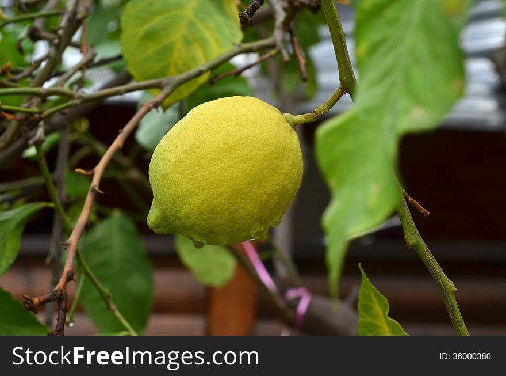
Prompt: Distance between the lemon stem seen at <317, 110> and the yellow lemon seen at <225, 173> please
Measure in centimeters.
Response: 5.8 centimeters

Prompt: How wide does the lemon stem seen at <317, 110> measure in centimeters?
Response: 0.5 centimeters

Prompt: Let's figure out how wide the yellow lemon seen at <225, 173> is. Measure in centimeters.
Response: 7.1 centimeters

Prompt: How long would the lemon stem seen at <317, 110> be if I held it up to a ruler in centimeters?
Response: 3.3 centimeters

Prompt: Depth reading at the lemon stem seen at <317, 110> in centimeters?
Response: 43.2 centimeters

